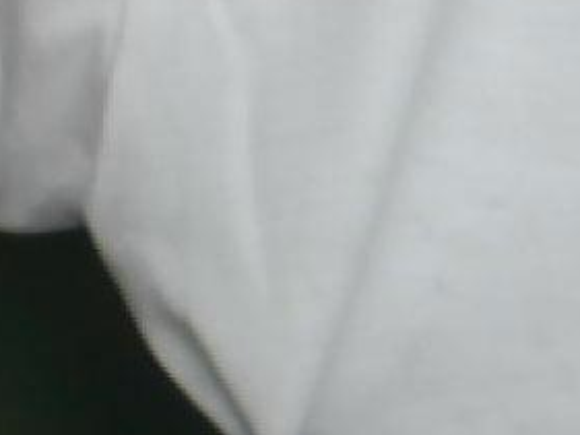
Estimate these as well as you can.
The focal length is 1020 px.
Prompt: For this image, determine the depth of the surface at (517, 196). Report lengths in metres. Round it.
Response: 0.17m.

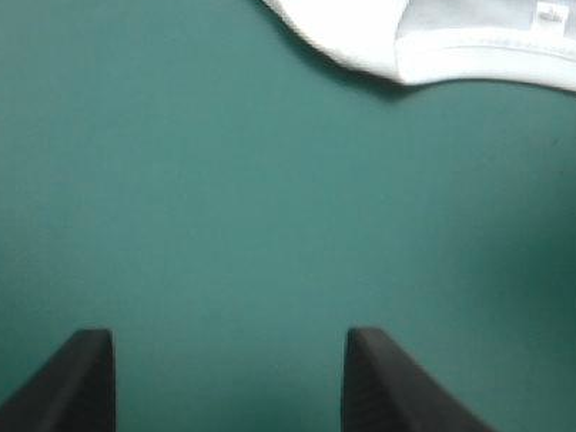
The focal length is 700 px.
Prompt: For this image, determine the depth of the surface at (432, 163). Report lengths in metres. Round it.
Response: 0.34m.

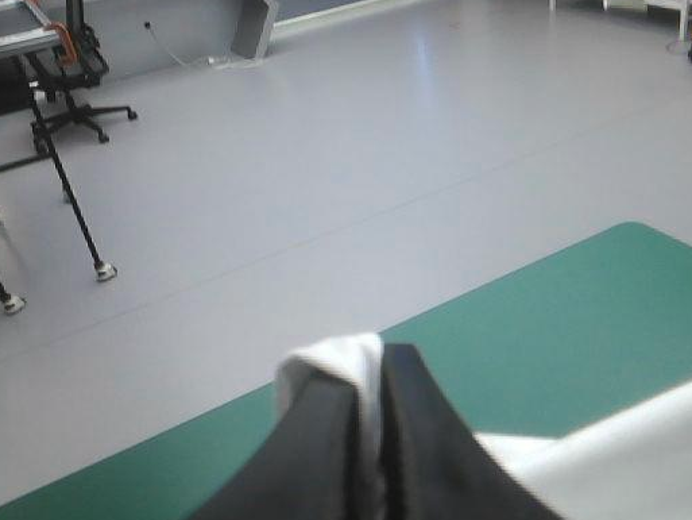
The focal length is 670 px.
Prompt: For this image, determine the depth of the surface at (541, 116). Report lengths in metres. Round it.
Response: 3.24m.

